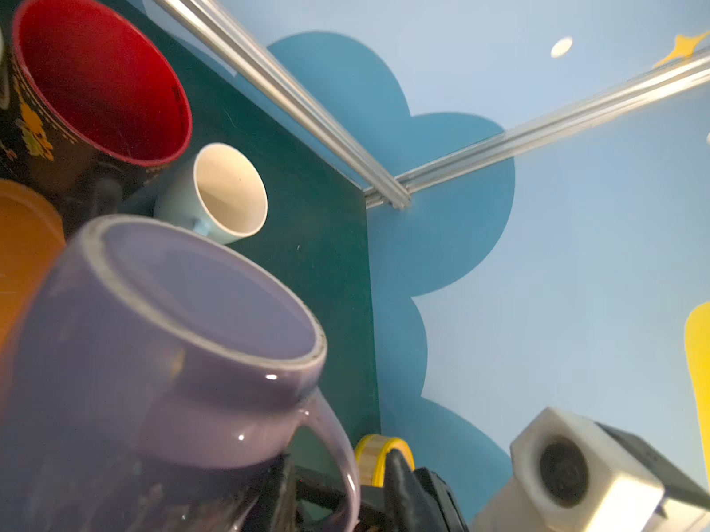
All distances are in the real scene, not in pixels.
(1) How distant is the spot at pixel x=44, y=222 from the spot at pixel x=557, y=158? No need to be exact.
Solution: approx. 75 centimetres
(2) is the camera less than 90 centimetres away from the spot at pixel x=546, y=115
(Y/N)
Solution: Y
(3) Judging from the image, how far is the spot at pixel x=369, y=99 from the spot at pixel x=448, y=443? No need to be exact.
Solution: approx. 64 centimetres
(4) At what distance from the camera does the spot at pixel x=369, y=99 appear? No need to be exact.
Solution: approx. 51 centimetres
